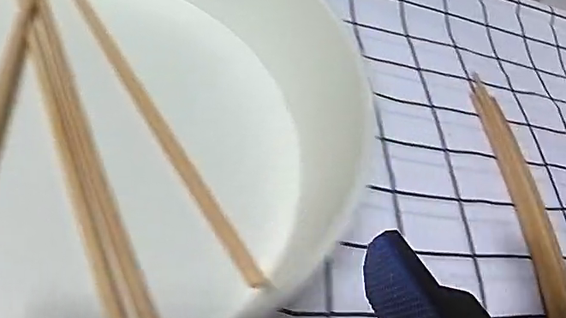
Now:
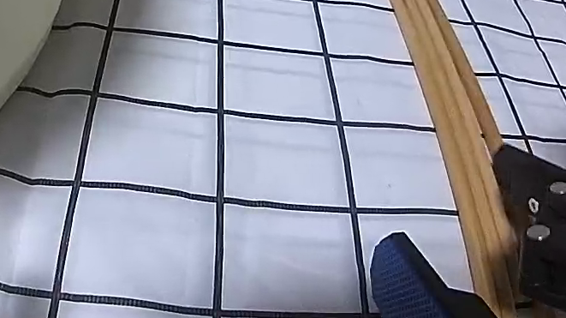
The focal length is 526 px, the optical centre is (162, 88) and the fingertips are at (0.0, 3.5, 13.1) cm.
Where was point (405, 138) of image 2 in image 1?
[511, 265]
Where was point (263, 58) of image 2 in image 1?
[412, 203]
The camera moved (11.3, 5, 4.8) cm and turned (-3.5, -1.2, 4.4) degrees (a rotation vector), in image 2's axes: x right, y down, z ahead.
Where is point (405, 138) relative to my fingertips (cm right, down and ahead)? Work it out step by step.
In image 1: (511, 265)
Lens distortion: too large to triangulate
Estimated depth ≈ 19.3 cm
Right of the camera ≈ 9.7 cm
Down from the camera ≈ 2.0 cm
From the fingertips = (right, down, depth) - fingertips = (9.7, 2.0, 19.3) - (0.0, 3.5, 13.1) = (9.7, -1.5, 6.2) cm
Between the fingers? no
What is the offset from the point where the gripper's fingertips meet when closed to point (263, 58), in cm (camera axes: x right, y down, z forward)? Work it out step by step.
In image 1: (412, 203)
Lens distortion: too large to triangulate
Estimated depth ≈ 21.9 cm
Right of the camera = (x - centre x) · depth / focal length = (263 - 162) · 21.9 / 526 = 4.2 cm
Down from the camera = (y - centre y) · depth / focal length = (58 - 88) · 21.9 / 526 = -1.2 cm
From the fingertips = (right, down, depth) - fingertips = (4.2, -1.2, 21.9) - (0.0, 3.5, 13.1) = (4.2, -4.7, 8.8) cm
Between the fingers? no
